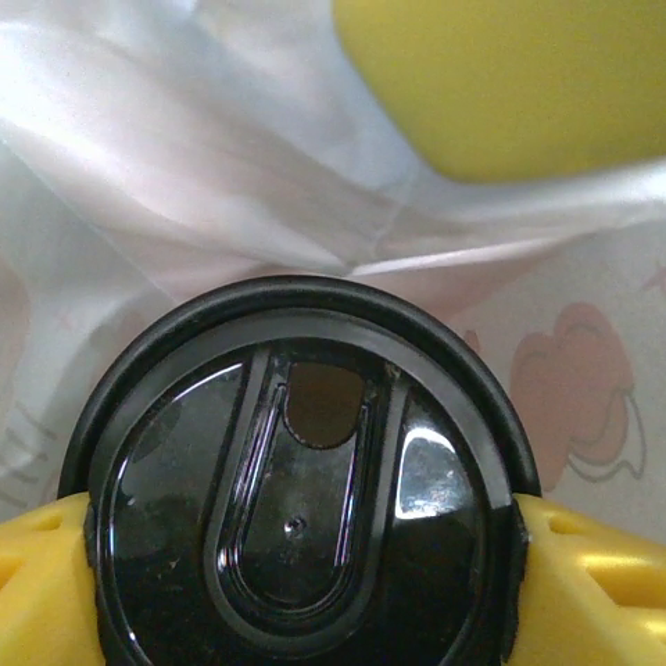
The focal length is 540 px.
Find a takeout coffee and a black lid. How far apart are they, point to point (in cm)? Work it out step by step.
Takeout coffee: at (408, 555), depth ≈ 8.4 cm
Black lid: at (200, 486), depth ≈ 8.5 cm
Offset in the image plane ≈ 3.4 cm
Depth offset = 8.5 - 8.4 = 0.1 cm
Total distance = sqrt(offset in the image plane^2 + depth offset^2) = sqrt(3.4^2 + 0.1^2) = 3.4 cm
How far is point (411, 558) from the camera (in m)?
0.084
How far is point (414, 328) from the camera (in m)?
0.091
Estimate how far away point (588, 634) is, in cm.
6.4
